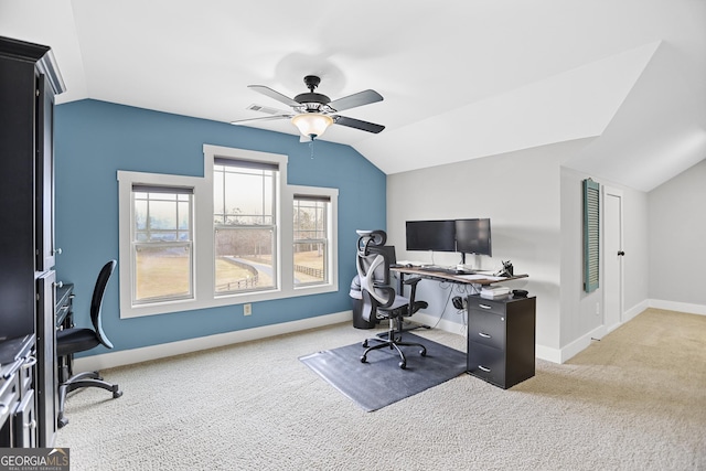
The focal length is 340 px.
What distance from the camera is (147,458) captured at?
2.06 m

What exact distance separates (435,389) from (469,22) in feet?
9.05

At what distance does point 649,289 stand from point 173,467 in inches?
292

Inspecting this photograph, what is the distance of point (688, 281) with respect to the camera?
5.56m

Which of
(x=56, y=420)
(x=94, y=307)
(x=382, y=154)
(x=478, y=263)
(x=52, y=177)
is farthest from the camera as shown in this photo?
(x=382, y=154)

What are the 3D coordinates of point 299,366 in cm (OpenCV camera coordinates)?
(-54, 131, 340)

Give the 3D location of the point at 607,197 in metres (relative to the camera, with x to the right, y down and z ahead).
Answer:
(3.27, -0.48, 4.38)

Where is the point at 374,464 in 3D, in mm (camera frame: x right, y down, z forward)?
(126, 1341, 1988)

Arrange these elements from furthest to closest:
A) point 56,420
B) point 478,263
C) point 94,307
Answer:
point 478,263
point 94,307
point 56,420

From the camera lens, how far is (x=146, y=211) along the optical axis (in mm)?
3637

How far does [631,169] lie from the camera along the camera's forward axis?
4414mm

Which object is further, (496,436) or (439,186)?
(439,186)

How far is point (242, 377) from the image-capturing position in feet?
10.3

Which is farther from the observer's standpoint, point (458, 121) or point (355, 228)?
point (355, 228)

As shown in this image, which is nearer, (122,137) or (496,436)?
(496,436)

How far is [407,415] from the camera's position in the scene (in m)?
2.52

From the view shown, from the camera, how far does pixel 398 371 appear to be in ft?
10.8

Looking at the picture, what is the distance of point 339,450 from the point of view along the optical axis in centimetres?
212

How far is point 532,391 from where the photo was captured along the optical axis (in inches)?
114

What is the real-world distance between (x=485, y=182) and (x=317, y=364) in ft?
9.44

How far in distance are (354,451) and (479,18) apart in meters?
2.75

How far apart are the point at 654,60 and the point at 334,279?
395 centimetres

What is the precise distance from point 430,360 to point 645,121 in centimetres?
318
